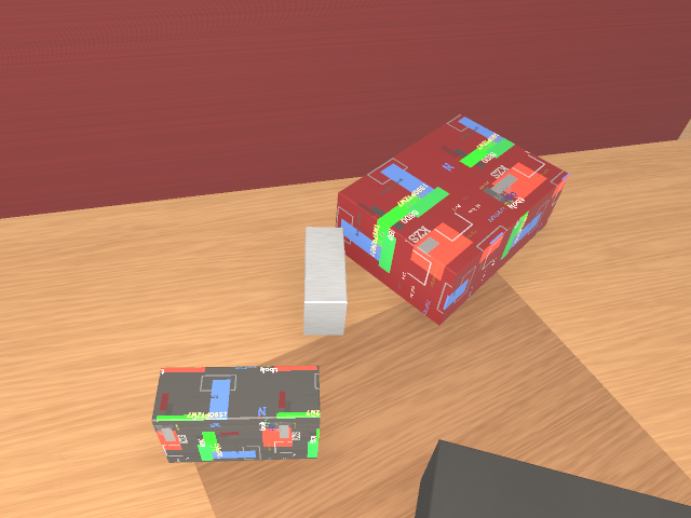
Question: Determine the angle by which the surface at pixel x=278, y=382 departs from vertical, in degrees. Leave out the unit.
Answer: 90

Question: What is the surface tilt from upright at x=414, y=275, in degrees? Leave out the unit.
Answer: 0

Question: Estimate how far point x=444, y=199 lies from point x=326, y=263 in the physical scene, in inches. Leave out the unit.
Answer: 4.6

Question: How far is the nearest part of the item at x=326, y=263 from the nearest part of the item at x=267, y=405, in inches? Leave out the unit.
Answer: 2.6

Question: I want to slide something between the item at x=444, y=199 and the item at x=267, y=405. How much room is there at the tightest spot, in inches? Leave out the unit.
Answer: 5.0

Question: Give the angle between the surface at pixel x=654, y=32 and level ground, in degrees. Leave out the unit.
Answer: 90

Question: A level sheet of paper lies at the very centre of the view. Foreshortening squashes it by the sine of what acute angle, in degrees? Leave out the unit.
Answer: 48

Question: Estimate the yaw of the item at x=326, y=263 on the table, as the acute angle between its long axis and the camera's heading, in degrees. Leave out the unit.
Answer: 7

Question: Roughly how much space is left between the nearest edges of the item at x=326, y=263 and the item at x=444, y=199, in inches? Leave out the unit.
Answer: 0.4

